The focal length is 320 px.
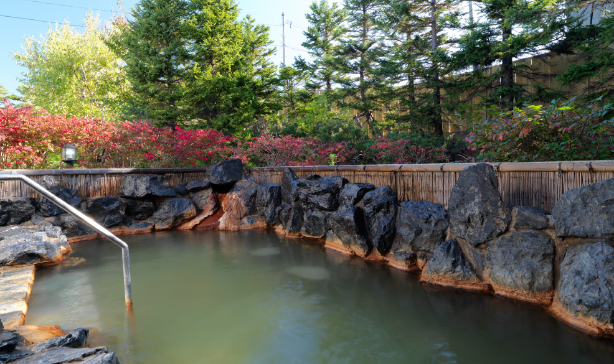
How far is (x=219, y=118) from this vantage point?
44.9 ft

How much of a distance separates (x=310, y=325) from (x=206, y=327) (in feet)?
3.29

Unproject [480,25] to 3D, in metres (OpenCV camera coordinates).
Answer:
(4.29, -3.88, 7.97)

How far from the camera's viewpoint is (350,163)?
29.1 feet

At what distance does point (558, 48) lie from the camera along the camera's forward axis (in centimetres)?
736

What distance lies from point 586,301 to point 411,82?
29.6 ft

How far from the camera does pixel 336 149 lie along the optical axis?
8.30m

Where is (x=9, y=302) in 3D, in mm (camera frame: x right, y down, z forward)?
(-3077, 1250, 3332)

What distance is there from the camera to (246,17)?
56.6 feet

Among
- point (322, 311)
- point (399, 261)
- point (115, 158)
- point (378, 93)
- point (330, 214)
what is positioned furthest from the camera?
point (378, 93)

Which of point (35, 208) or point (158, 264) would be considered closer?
point (158, 264)

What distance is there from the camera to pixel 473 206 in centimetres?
367

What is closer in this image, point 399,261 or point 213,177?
point 399,261

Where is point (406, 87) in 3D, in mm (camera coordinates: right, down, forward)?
(3340, -3183, 10828)

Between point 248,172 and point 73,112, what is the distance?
46.8 feet

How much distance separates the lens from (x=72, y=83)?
17719 mm

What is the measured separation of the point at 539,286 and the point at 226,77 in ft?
43.2

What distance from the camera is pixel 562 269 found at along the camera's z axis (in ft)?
10.0

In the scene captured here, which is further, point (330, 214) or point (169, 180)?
point (169, 180)

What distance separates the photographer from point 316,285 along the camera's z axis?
4.13 metres

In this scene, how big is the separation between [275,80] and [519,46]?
34.0ft

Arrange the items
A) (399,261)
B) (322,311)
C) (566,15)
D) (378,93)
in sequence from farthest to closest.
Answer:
(378,93)
(566,15)
(399,261)
(322,311)

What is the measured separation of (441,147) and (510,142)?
3.68 metres
